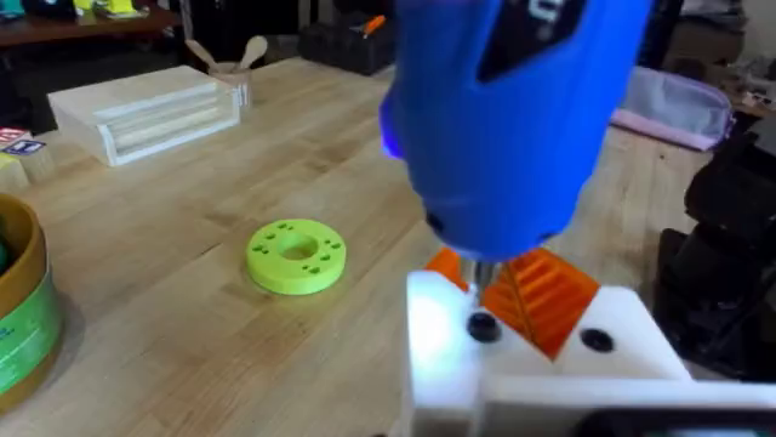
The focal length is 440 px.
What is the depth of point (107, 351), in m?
0.325
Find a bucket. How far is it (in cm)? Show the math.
Pixel: (30, 313)
Endpoints: (31, 210), (31, 393)
Span in the image = 393 - 210 = 183 px
True span ≈ 12.0 cm
Distance from the camera = focal length × true span / span in the image = 440 × 12.0 / 183 = 28.9 cm
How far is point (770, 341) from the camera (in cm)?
37.1
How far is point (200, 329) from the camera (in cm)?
34.9
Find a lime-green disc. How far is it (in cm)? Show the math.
Pixel: (295, 253)
Endpoints: (246, 257), (344, 257)
Span in the image = 344 - 246 = 98 px
True span ≈ 8.7 cm
Distance from the camera = focal length × true span / span in the image = 440 × 8.7 / 98 = 39.1 cm
